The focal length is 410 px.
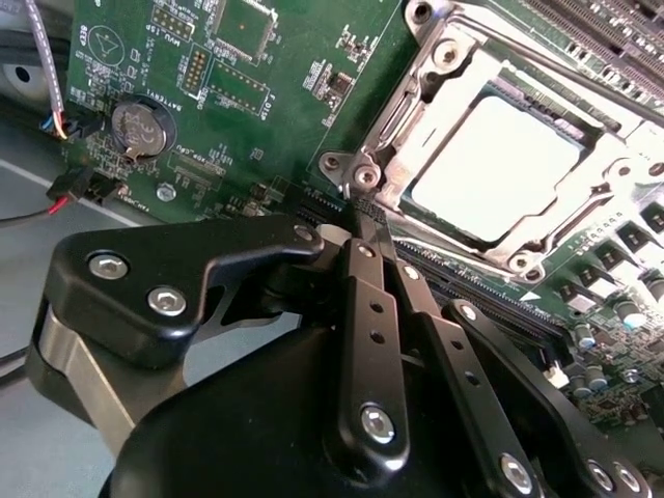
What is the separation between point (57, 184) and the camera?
0.486 feet

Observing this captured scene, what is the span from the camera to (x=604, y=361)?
192mm

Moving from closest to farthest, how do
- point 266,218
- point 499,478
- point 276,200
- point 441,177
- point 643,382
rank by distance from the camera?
point 499,478
point 266,218
point 441,177
point 276,200
point 643,382

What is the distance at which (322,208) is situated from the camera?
0.522 feet

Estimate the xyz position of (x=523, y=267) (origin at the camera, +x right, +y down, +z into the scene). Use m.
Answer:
(0.075, 0.008, 0.159)

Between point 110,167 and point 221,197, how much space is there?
0.152ft

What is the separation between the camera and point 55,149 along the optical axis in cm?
17.1

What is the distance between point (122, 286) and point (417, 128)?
0.323ft

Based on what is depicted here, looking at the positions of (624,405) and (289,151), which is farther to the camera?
(624,405)

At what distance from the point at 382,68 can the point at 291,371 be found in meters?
0.098

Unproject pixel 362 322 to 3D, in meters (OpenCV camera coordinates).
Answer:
(0.007, 0.016, 0.086)

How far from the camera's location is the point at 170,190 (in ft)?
0.542

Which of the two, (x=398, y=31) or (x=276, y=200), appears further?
(x=276, y=200)

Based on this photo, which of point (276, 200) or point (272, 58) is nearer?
point (272, 58)

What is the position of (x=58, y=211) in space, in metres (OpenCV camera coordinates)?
(-0.107, -0.014, 0.160)

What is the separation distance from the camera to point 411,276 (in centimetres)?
12.7

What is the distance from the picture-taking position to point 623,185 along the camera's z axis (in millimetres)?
135

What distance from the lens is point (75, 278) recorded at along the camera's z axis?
0.068 meters

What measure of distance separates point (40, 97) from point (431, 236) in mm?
166

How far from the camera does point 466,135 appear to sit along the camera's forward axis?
129mm

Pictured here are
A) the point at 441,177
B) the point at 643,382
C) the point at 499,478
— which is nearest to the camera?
the point at 499,478

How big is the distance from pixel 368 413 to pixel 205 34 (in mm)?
123

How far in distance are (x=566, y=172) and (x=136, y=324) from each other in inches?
5.23
